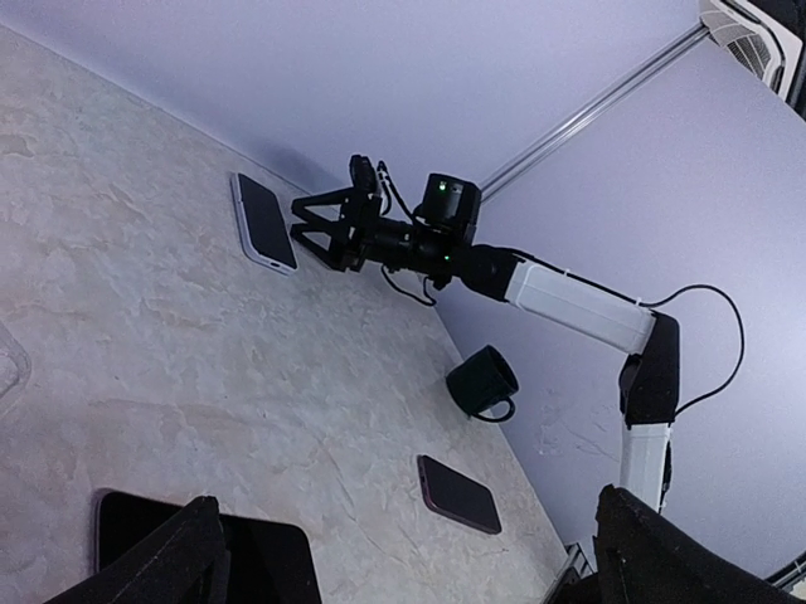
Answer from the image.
The forward offset of the phone @ column 455, row 496 from the gripper's fingertips along the approach axis is 0.267 m.
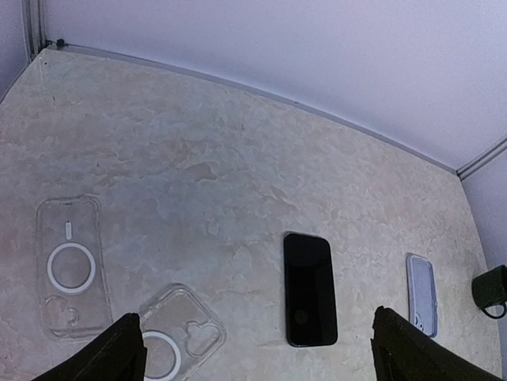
The forward offset of the phone @ column 310, row 303 from the gripper's fingertips along the approach axis is 0.170 m.
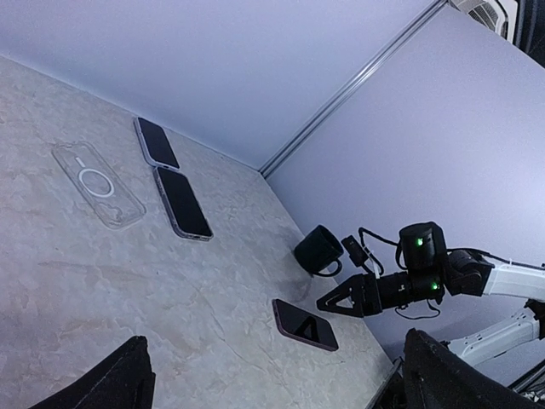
The forward offset of the case @ column 116, row 206 from the gripper's fingertips along the approach axis is 0.260 m.
